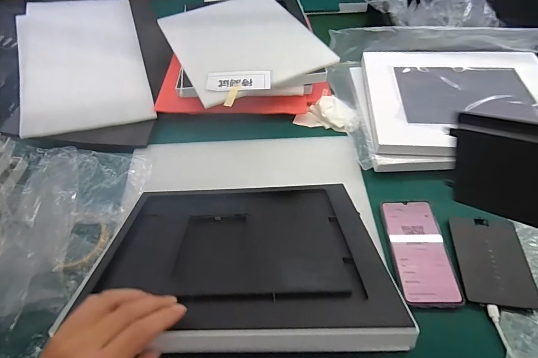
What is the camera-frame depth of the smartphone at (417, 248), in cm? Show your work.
Edges: (401, 202), (436, 307)
True span across the line of sight: about 15.0 cm
Apparent span = sqrt((436 - 401)^2 + (307 - 202)^2) = 111 px
Focal length: about 330 px
Distance from the camera = focal length * true span / apparent span = 330 * 15.0 / 111 = 44.6 cm
